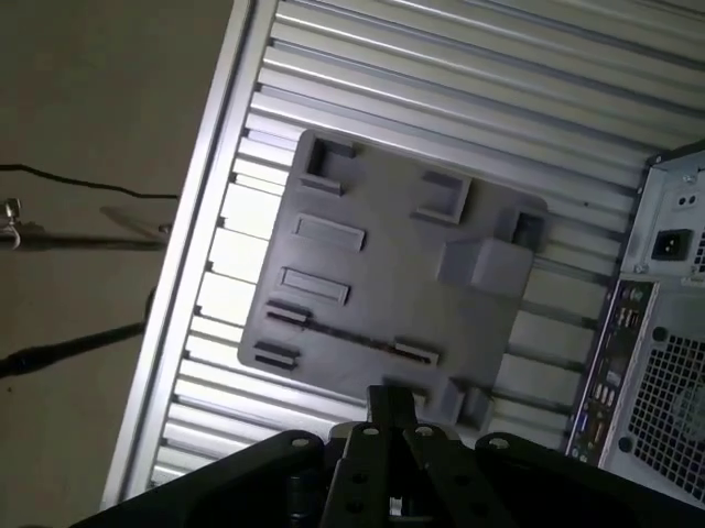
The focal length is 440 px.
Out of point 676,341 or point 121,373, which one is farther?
point 121,373

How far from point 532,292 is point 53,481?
4.566ft

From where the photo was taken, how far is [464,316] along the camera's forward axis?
36.7 cm

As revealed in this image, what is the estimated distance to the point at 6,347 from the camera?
45.79 inches

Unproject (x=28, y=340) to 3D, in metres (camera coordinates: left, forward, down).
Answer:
(0.880, 1.165, 0.195)

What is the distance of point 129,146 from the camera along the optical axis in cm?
114.4

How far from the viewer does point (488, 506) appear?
77mm

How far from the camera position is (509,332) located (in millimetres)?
370

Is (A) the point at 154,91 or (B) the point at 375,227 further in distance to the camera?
(A) the point at 154,91

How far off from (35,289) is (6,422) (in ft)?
1.226

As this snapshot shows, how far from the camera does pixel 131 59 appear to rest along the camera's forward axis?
3.724 feet

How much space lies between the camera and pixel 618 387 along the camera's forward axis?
0.325m

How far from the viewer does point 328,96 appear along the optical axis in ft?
1.206

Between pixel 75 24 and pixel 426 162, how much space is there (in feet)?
4.068

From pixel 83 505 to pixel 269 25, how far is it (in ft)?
4.460

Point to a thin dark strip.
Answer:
(343,333)

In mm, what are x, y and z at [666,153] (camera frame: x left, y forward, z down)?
(-250, 343, -92)

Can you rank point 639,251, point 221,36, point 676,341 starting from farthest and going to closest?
point 221,36 → point 639,251 → point 676,341
